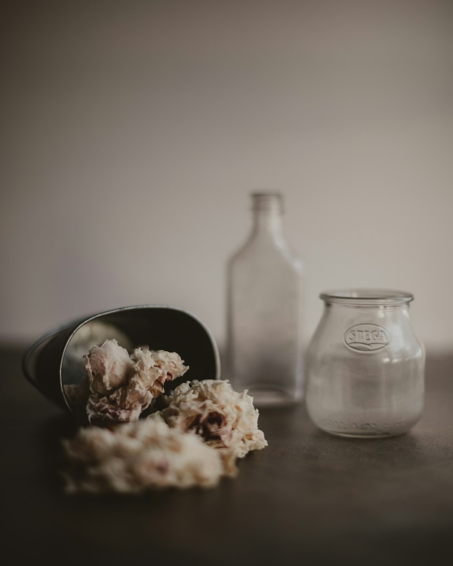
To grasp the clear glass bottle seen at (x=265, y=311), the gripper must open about 5 cm.
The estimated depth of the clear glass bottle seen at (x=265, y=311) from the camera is 54 cm.
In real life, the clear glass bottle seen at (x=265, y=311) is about 14 cm long.
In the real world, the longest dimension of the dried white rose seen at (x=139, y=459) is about 7 cm.
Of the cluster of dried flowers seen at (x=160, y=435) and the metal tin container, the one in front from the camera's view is the cluster of dried flowers.
